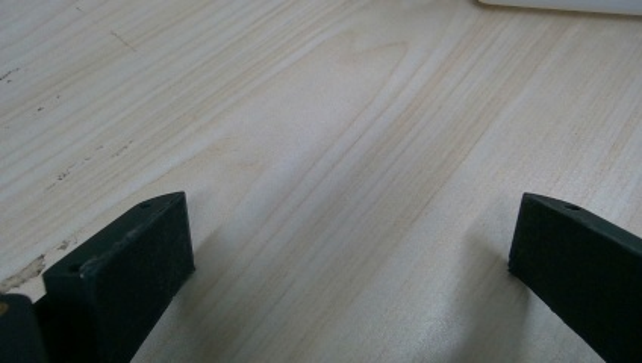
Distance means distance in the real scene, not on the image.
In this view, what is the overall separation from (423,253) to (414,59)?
0.263 feet

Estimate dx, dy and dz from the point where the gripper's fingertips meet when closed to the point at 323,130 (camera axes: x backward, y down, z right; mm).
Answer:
(-5, -25, -9)

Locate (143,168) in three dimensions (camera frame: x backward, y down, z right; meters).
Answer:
(-0.110, -0.004, -0.059)

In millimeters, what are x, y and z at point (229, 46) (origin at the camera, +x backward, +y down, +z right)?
(-137, -57, -38)

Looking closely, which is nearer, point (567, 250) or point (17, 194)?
point (567, 250)

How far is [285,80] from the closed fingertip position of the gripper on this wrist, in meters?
0.05

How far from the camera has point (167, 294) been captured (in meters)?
0.07

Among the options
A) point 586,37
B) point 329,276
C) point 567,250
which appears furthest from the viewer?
point 586,37

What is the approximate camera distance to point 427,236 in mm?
100

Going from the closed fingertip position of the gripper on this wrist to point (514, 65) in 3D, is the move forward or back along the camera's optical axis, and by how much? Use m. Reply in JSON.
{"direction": "forward", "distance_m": 0.020}

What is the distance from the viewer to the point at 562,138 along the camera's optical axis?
0.12m

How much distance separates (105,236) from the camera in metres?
0.06

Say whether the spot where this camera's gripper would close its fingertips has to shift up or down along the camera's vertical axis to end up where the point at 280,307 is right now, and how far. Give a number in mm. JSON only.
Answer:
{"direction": "down", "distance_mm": 28}

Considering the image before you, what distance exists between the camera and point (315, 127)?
118 mm

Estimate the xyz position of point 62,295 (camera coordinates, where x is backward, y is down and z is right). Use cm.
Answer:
(-5.2, 1.9, -4.1)

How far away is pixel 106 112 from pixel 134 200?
0.04 meters

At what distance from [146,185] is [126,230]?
0.156ft

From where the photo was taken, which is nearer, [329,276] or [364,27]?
[329,276]

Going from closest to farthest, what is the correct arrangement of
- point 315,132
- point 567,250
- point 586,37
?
point 567,250
point 315,132
point 586,37

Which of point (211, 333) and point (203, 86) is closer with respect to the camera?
point (211, 333)

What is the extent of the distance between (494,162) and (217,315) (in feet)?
0.33

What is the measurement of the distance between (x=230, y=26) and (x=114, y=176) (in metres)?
0.08

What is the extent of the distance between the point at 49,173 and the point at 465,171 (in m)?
0.14

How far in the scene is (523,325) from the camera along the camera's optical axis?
88mm

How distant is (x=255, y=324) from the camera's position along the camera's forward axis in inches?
3.48

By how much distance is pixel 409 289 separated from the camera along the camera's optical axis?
3.64 inches

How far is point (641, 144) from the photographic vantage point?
115 millimetres
